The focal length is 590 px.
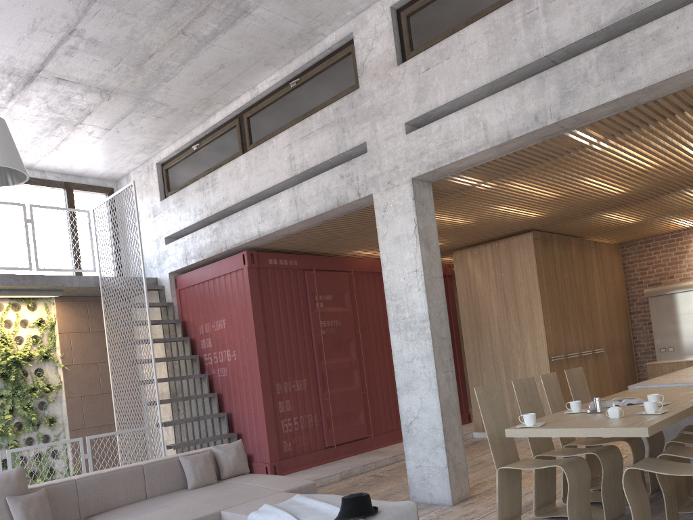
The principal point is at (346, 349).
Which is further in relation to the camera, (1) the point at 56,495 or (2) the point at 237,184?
(2) the point at 237,184

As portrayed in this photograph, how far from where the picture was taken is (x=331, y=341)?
29.5 feet

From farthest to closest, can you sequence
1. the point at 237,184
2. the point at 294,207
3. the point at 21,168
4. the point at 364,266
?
the point at 364,266 → the point at 237,184 → the point at 294,207 → the point at 21,168

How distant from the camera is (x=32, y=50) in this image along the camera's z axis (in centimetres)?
616

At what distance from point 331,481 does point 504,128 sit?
4685 millimetres

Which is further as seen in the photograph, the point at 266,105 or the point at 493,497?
the point at 266,105

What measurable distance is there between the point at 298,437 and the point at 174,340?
236cm

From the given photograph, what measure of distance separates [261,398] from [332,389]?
4.33ft

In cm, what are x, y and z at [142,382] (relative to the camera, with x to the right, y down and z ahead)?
(-276, 44, 803)

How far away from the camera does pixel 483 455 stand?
837 cm

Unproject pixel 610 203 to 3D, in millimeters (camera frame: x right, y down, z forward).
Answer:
(3639, -2015, 8193)

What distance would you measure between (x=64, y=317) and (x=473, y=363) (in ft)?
21.7

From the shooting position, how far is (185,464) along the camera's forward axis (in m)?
5.82

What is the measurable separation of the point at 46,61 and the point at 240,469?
4.85 meters

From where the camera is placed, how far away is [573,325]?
9.94 meters

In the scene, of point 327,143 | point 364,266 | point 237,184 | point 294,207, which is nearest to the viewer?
point 327,143

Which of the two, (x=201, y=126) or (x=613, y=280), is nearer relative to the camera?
(x=201, y=126)

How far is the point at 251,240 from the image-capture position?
775 cm

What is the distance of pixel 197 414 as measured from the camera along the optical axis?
8931 mm

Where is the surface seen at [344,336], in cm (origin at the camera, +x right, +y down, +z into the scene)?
(-3, -20, 919)

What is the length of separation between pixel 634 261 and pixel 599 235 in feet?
5.72

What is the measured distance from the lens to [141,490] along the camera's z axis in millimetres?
5553

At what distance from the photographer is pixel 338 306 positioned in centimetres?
921
